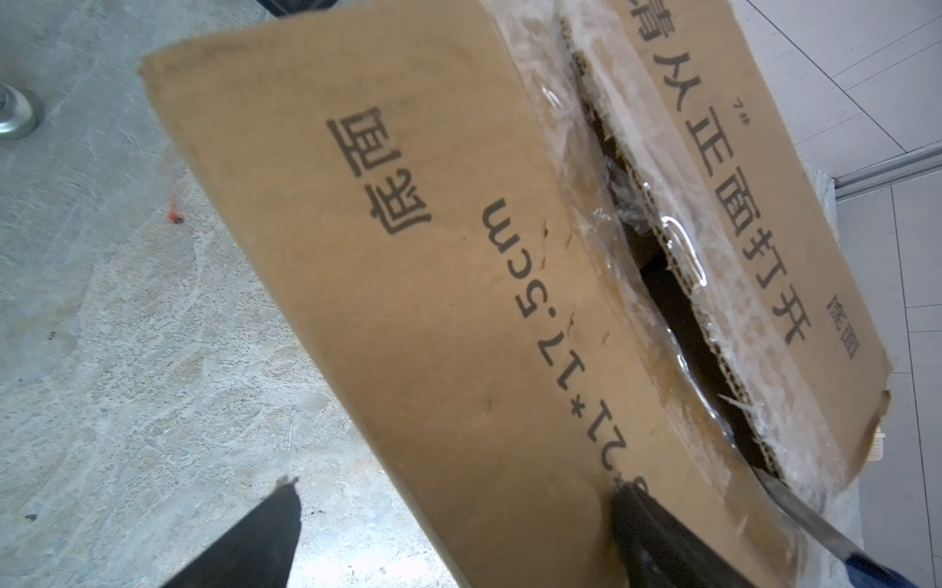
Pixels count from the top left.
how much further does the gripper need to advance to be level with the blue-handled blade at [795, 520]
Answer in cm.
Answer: The blue-handled blade at [795, 520]: 0.9 cm.
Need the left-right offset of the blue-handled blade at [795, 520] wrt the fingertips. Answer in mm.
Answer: Around 119 mm to the right.
